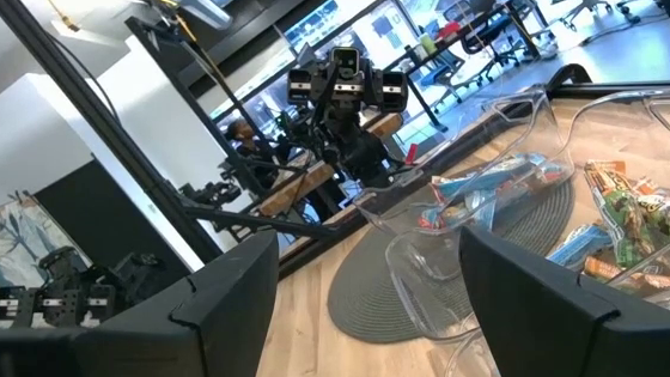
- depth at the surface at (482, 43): 387.6 cm
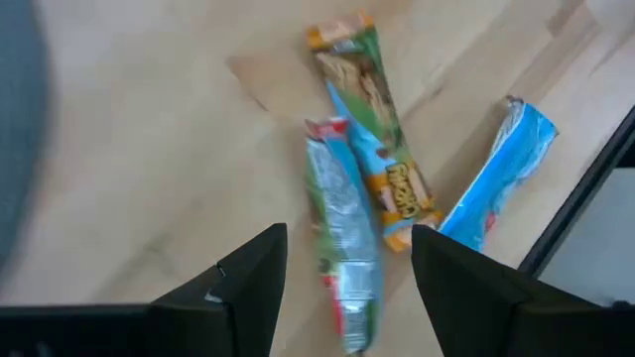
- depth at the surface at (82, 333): 3.5 cm
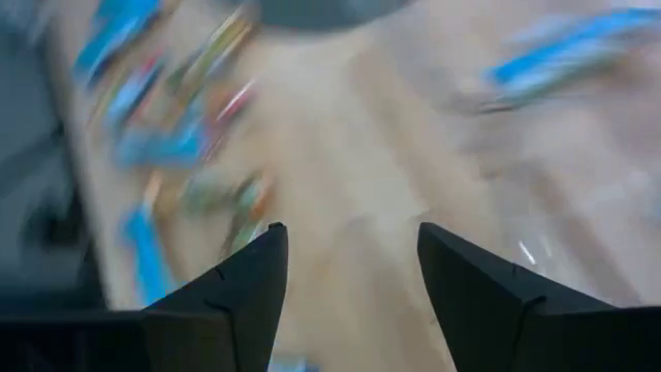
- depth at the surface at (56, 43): 44.0 cm
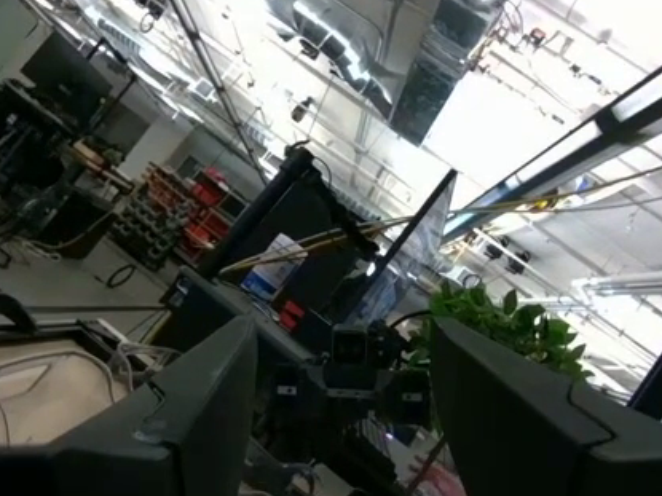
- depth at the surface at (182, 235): 390.8 cm
